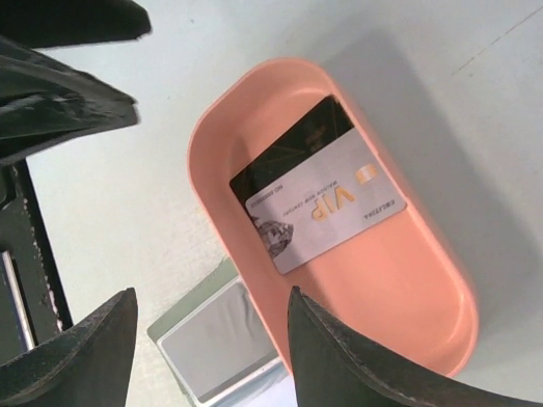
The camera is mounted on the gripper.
* **viewer distance to the pink tray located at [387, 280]:** 9.9 inches
* **the pink tray left or right of hand:** right
